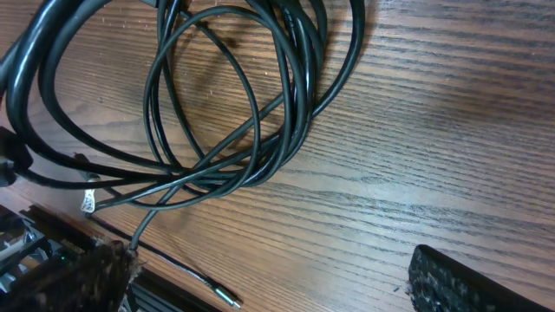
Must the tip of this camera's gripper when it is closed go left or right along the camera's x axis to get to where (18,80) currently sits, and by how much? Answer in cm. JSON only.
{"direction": "left", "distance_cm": 8.6}

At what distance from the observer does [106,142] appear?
0.26 m

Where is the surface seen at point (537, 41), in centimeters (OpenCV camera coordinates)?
(9.2, -4.0, 9.9)

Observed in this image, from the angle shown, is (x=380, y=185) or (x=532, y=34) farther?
(x=380, y=185)

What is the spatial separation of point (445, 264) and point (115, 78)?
238 millimetres

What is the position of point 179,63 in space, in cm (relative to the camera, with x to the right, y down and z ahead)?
(-6.1, -5.8, 18.0)

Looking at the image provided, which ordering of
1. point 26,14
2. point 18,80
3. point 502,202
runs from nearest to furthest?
point 18,80, point 502,202, point 26,14

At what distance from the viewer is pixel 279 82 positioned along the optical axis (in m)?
0.15

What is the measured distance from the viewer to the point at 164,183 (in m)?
0.16

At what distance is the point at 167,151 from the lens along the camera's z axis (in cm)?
20.5

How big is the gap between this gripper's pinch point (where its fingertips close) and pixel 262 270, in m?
0.15

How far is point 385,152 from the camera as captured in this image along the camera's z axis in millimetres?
141

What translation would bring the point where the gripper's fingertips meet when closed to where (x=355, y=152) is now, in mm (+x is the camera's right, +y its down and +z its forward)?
(43, -36, 54)

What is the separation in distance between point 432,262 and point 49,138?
15.21 inches

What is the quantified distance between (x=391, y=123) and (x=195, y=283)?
0.26 metres

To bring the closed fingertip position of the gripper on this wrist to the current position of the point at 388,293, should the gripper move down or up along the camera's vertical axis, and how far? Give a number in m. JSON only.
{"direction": "down", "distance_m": 0.054}

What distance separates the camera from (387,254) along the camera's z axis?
0.17 metres

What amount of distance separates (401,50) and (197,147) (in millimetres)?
141

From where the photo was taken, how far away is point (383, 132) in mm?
137

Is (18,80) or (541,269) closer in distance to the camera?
(18,80)

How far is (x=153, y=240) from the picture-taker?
0.30 m

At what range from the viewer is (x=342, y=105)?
0.464 feet

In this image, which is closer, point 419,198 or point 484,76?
point 484,76

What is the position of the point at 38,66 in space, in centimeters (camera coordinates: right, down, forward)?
(-8.2, -3.0, 9.6)

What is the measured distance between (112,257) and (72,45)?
0.22 meters

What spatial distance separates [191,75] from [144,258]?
9.93 inches

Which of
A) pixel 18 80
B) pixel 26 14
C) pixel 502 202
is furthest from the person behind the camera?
pixel 26 14
